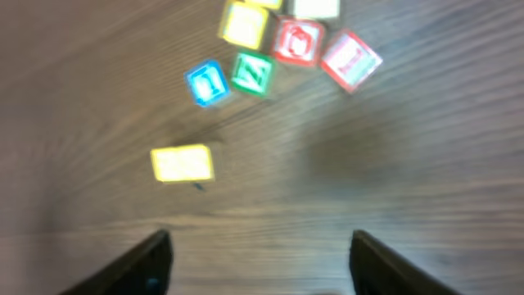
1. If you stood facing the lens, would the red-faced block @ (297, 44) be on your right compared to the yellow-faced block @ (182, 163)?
no
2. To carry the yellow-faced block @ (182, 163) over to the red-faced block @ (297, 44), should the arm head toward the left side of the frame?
no
